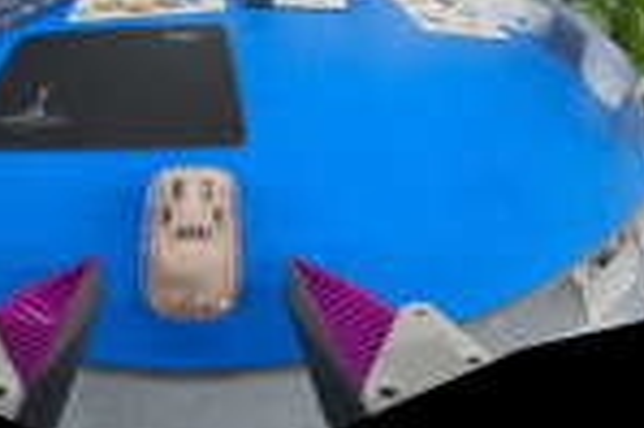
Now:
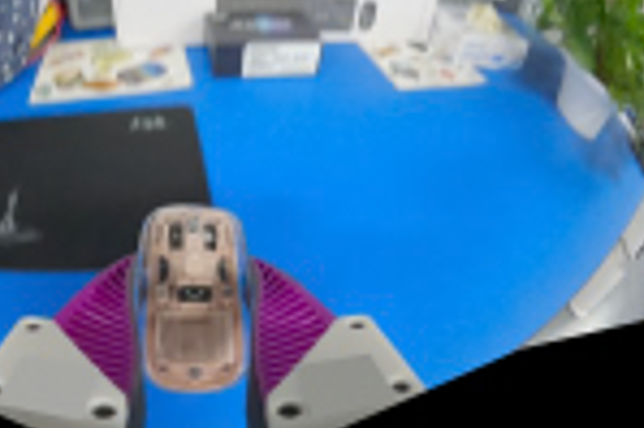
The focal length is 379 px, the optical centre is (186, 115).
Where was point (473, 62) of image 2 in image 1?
[498, 21]
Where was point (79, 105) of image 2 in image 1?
[117, 22]
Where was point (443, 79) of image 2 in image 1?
[468, 30]
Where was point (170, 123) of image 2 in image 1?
[204, 37]
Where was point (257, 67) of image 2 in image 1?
out of view
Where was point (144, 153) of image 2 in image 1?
[176, 58]
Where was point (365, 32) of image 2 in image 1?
out of view
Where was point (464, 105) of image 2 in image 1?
[488, 53]
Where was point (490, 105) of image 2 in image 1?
[514, 57]
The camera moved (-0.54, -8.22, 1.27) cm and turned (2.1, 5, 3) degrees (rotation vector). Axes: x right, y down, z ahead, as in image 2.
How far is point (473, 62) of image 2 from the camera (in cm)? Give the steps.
In image 1: (498, 21)
Lens distortion: too large to triangulate
Depth ~ 51.8 cm
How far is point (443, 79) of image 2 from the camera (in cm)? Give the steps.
In image 1: (468, 30)
Lens distortion: too large to triangulate
Depth ~ 48.5 cm
